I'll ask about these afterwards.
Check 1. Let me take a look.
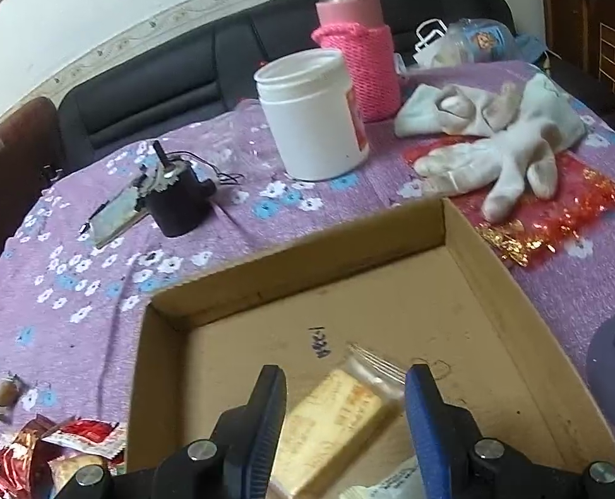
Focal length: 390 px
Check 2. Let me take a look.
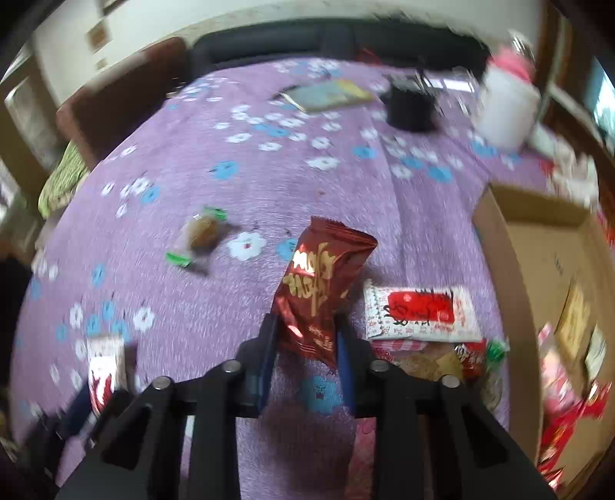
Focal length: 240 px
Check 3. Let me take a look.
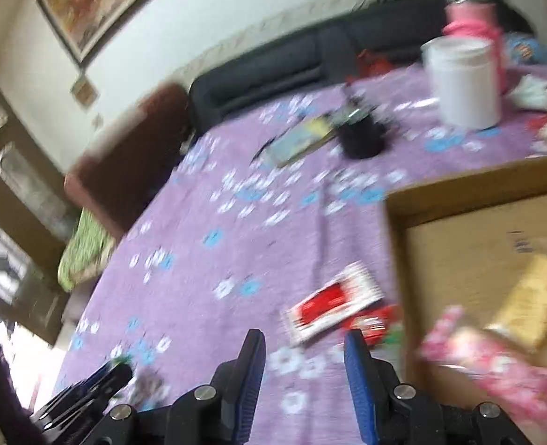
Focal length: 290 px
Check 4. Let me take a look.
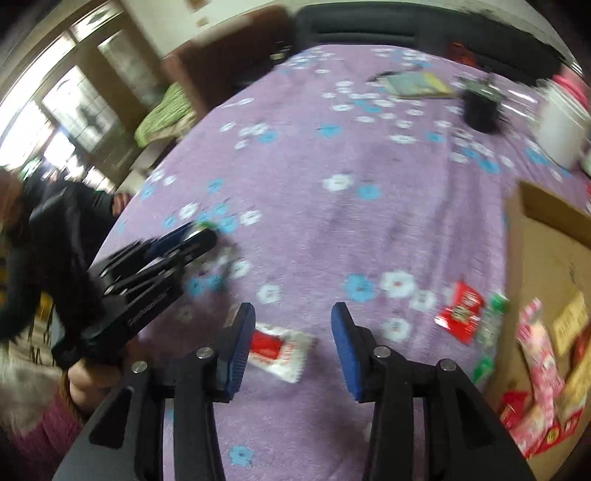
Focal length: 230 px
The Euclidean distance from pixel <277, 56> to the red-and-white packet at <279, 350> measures 1.577 metres.
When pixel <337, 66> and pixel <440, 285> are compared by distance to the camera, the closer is pixel <440, 285>.
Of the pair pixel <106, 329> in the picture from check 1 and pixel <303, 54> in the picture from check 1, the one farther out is pixel <303, 54> in the picture from check 1.
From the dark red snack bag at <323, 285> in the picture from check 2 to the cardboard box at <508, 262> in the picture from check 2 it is 0.118 metres.
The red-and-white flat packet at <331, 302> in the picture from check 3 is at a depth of 0.203 metres.
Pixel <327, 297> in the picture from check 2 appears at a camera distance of 0.107 metres.
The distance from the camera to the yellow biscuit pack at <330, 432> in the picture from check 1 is 0.166 metres.
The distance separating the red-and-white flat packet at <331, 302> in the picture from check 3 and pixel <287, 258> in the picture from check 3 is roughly 0.078 metres.
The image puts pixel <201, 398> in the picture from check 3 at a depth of 0.070 metres.
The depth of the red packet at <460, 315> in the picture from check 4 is 0.131 metres.
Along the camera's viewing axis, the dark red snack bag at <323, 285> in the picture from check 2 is 0.108 metres out.
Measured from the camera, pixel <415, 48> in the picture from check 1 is 1.151 metres away.
